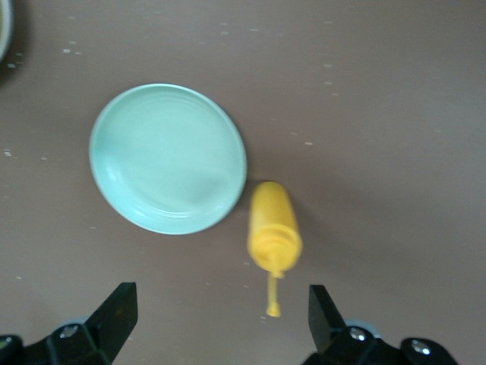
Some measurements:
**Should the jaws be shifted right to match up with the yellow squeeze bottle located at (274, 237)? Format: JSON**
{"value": true}

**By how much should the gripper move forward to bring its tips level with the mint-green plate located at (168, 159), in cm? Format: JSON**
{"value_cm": 23.9}

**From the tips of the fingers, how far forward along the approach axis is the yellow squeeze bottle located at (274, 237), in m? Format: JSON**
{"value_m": 0.103}

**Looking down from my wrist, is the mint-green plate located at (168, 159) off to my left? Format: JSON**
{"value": true}

